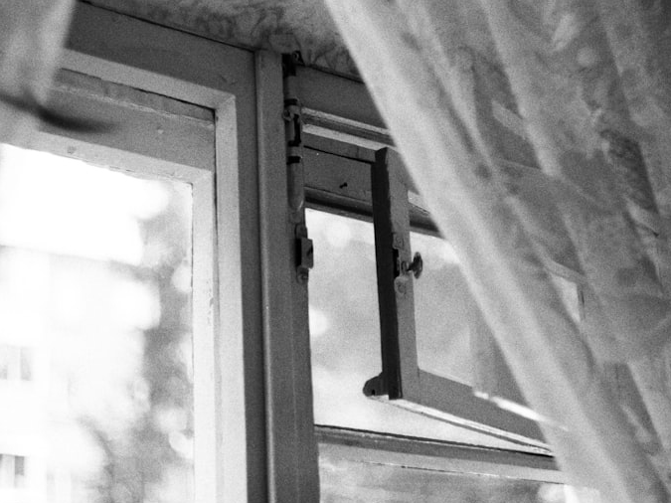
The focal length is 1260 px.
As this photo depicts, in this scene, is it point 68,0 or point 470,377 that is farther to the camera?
point 470,377

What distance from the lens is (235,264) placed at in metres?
1.73

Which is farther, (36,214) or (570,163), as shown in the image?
(36,214)

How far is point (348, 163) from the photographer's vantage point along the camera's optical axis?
6.45 feet

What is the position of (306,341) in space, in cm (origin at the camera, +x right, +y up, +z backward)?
(-4, -12, -173)

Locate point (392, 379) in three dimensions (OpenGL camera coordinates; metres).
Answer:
(0.08, -0.17, -1.71)

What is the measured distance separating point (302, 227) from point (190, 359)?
246 millimetres

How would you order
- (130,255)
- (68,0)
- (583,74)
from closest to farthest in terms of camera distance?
1. (68,0)
2. (583,74)
3. (130,255)

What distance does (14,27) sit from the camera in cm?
115

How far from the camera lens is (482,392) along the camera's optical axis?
174cm

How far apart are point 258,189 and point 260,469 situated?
1.32ft

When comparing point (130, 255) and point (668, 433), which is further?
point (130, 255)

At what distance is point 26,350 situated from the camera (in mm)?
1556

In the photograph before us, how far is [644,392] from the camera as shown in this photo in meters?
1.29

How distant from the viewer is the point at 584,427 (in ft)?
4.14

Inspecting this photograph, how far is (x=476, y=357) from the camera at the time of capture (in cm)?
181

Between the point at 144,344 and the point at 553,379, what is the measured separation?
62 cm

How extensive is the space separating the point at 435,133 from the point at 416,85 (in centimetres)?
6

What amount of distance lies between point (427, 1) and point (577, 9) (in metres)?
0.20

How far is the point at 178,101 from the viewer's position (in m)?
1.83

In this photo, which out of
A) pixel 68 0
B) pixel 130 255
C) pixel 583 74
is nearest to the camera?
pixel 68 0

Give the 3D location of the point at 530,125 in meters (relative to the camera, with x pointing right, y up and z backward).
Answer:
(0.21, 0.14, -1.36)

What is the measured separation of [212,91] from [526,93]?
60 centimetres
